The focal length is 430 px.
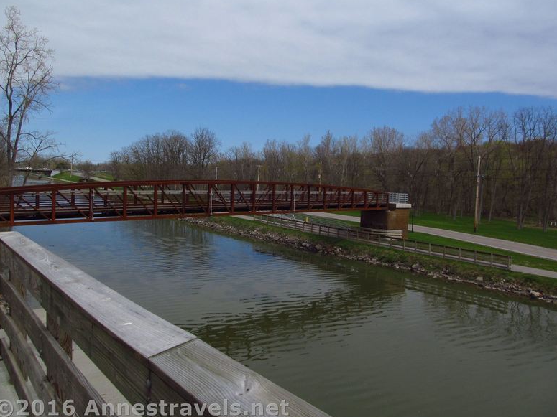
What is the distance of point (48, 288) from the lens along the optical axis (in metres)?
2.70

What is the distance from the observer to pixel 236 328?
58.2 feet

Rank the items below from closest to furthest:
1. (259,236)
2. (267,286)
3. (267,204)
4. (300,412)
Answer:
(300,412), (267,286), (267,204), (259,236)

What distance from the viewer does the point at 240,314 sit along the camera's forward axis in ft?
63.3

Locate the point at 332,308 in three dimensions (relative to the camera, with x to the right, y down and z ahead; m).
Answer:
(2.73, 5.09, 21.57)

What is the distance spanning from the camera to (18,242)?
13.2ft

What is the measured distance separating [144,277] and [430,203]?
53.9 m

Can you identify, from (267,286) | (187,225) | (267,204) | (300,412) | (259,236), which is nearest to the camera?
(300,412)

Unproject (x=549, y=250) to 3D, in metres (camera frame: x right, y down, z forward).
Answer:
(21.96, 3.38, 34.56)

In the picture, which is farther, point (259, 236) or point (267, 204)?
point (259, 236)

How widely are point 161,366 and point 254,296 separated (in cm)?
2124

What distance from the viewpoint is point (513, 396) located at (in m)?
12.9

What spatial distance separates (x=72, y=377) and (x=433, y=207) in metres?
71.0

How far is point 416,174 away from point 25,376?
2454 inches

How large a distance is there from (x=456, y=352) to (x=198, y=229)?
3936 cm

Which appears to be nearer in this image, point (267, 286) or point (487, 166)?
point (267, 286)

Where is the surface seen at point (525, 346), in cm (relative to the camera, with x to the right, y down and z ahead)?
(1003, 560, 1731)

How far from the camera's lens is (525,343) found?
1759 cm

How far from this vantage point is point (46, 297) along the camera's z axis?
2.75 metres

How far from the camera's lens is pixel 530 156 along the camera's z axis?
182ft

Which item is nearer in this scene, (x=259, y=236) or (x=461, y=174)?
(x=259, y=236)

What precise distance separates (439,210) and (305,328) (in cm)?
5548

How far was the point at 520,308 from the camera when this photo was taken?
22626mm
